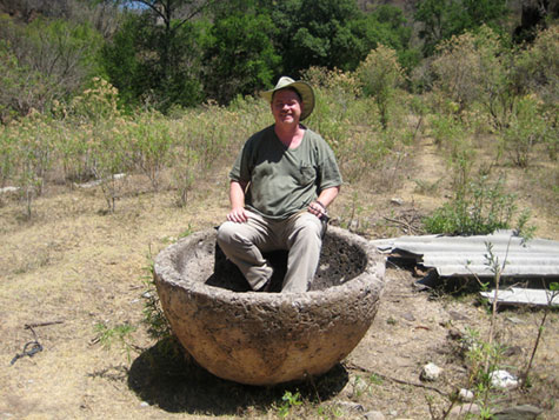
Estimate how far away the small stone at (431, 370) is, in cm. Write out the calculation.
Opposite edges: (420, 371), (442, 371)
Actual size ~ 13.5 cm
Size in pixels = 442 - 420 = 22 px
Focal length ~ 500 px
Distance = focal length * actual size / size in pixels = 500 * 13.5 / 22 = 306.8 cm
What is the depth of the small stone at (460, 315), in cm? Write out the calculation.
Opposite edges: (448, 313), (469, 319)
Actual size ~ 16.1 cm
Size in pixels = sqrt((469 - 448)**2 + (319 - 313)**2) = 22 px
Distance = focal length * actual size / size in pixels = 500 * 16.1 / 22 = 365.9 cm
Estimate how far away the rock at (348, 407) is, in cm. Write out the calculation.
Opposite edges: (335, 403), (364, 408)
Actual size ~ 15.9 cm
Size in pixels = sqrt((364 - 335)**2 + (408 - 403)**2) = 29 px
Distance = focal length * actual size / size in pixels = 500 * 15.9 / 29 = 274.1 cm
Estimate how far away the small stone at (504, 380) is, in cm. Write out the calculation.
Opposite edges: (490, 380), (517, 380)
Actual size ~ 15.5 cm
Size in pixels = 517 - 490 = 27 px
Distance = focal length * actual size / size in pixels = 500 * 15.5 / 27 = 287.0 cm
